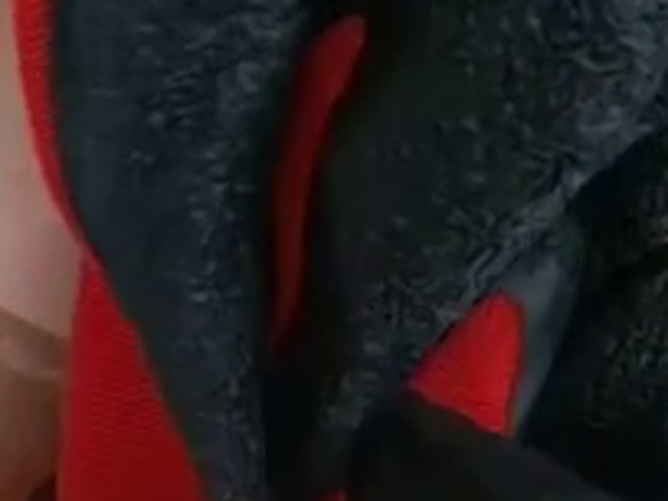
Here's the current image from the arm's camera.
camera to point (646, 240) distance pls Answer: 12.6 cm
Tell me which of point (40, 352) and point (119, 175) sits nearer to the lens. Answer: Point (119, 175)
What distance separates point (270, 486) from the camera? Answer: 11.1 cm
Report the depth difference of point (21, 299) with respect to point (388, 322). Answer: 3.1 cm
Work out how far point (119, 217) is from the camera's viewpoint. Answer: 9.0 cm
